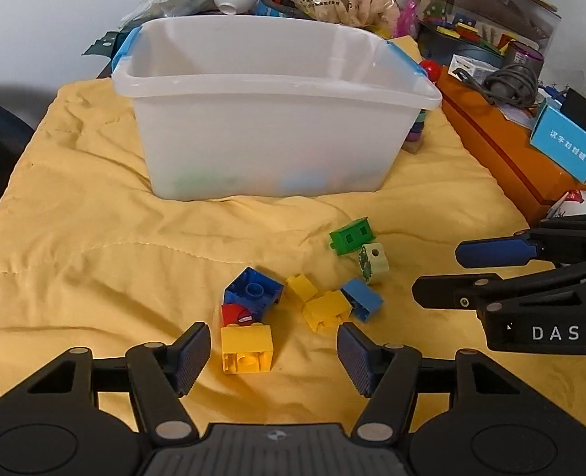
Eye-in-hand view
Operator: hey which is further back, the red block or the surface at column 134, row 208
Answer in a sentence.
Robot: Of the red block and the surface at column 134, row 208, the camera is farther from the surface at column 134, row 208.
Operator: Find the yellow blanket and give the pixel.
Robot: column 91, row 257
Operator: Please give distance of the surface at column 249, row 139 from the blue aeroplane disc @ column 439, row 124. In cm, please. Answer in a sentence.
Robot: I can't answer that: there isn't a blue aeroplane disc in the photo.
Operator: Find a pale cube. Give the pixel, then the depth in cm.
Robot: column 372, row 263, 26.8 cm
Operator: What's nearer the camera in this picture, the surface at column 458, row 39 or the blue block @ column 253, row 289? Answer in a sentence.
Robot: Out of the surface at column 458, row 39 and the blue block @ column 253, row 289, closest to the camera is the blue block @ column 253, row 289.
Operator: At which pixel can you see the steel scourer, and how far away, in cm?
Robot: I can't spot any steel scourer.
